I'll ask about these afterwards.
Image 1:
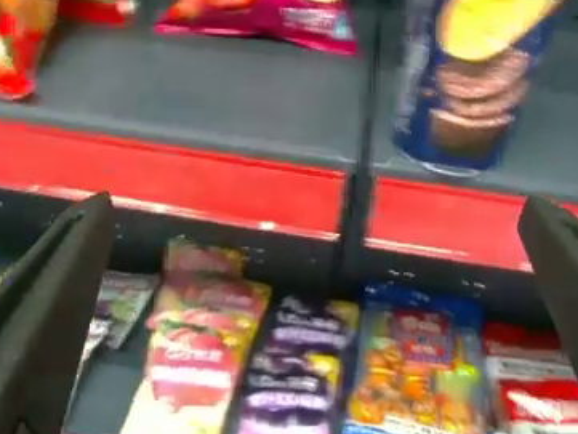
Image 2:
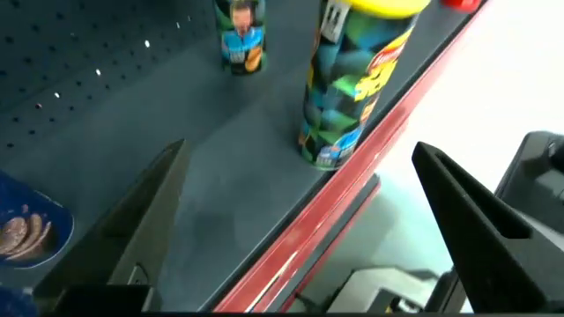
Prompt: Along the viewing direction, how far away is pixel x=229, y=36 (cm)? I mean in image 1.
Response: About 44.2 centimetres.

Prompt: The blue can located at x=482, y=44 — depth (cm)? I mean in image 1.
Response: About 25.9 centimetres.

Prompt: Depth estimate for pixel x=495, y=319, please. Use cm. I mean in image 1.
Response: About 73.2 centimetres.

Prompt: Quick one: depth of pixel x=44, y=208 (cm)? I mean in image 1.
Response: About 78.1 centimetres.

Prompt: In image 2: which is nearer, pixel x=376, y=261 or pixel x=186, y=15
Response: Pixel x=186, y=15.

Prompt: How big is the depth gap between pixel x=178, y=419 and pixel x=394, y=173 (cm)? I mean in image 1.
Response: About 27.5 centimetres.

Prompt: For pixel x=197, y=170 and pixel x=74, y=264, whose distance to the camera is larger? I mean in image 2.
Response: Pixel x=197, y=170.

